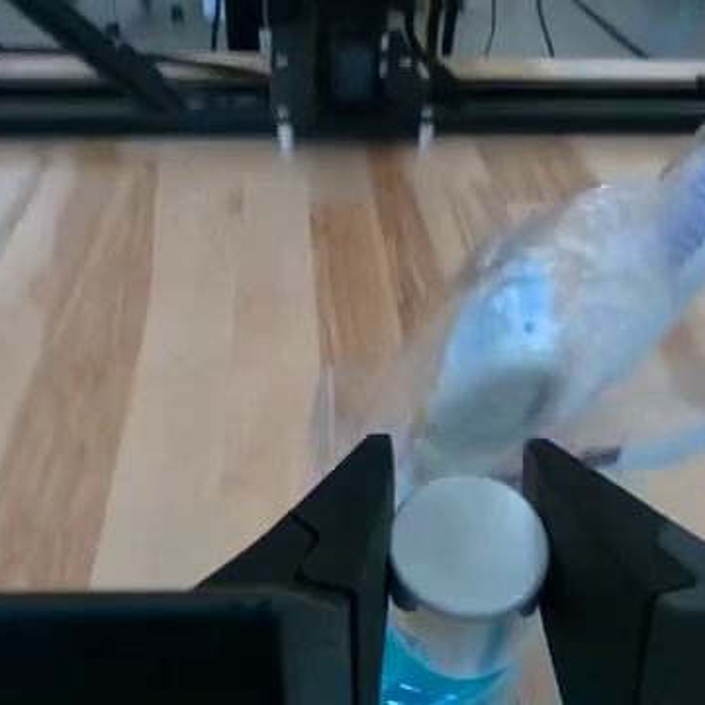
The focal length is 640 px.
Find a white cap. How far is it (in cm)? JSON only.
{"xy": [469, 549], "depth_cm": 8.4}
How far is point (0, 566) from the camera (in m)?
0.224
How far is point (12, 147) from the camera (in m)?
0.440
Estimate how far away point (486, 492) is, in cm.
8.9
